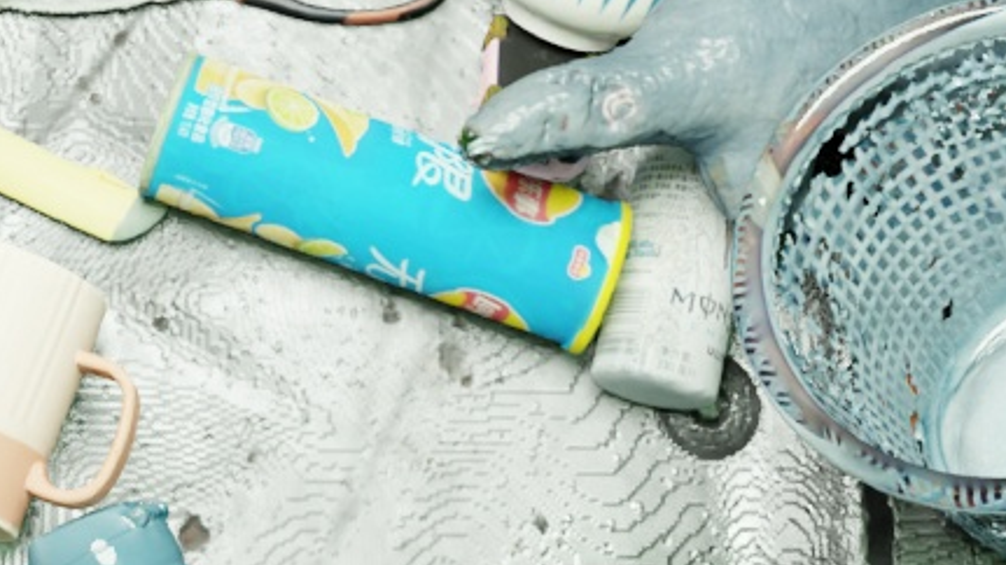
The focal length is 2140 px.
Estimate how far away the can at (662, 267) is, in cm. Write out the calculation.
Edge pixels: (684, 155), (637, 404)
Actual size parallel to the image plane: about 11.7 cm
Apparent size = sqrt((684 - 637)^2 + (404 - 155)^2) = 253 px
Depth = focal length * actual size / apparent size = 2140 * 11.7 / 253 = 99.0 cm
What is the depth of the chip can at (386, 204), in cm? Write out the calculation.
Edge pixels: (162, 123), (617, 282)
Actual size parallel to the image plane: about 21.5 cm
Apparent size = sqrt((617 - 162)^2 + (282 - 123)^2) = 482 px
Depth = focal length * actual size / apparent size = 2140 * 21.5 / 482 = 95.5 cm
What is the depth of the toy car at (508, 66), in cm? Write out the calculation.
Edge pixels: (527, 32), (536, 179)
Actual size parallel to the image plane: about 6.7 cm
Apparent size = sqrt((536 - 527)^2 + (179 - 32)^2) = 147 px
Depth = focal length * actual size / apparent size = 2140 * 6.7 / 147 = 97.5 cm
